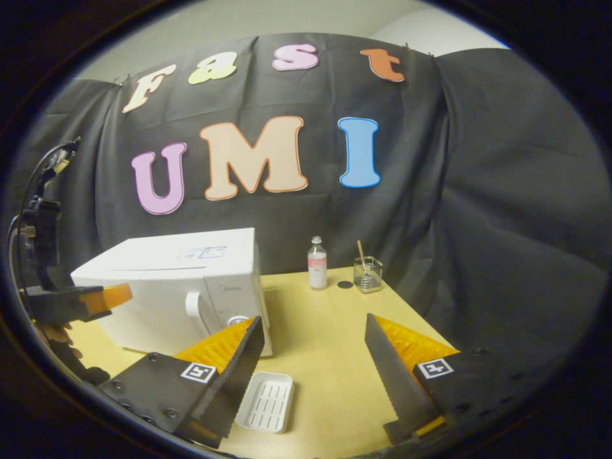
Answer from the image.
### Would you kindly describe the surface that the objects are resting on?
They are resting on a light yellowish table with a wood-like look.

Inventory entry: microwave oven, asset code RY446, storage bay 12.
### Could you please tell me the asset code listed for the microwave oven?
The asset code listed for the microwave oven is RY446.

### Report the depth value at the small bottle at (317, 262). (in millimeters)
About 621 millimetres.

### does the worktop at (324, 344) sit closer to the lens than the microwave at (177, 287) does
No.

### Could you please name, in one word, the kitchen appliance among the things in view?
Microwave

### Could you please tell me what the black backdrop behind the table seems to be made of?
Draped cloth or fabric

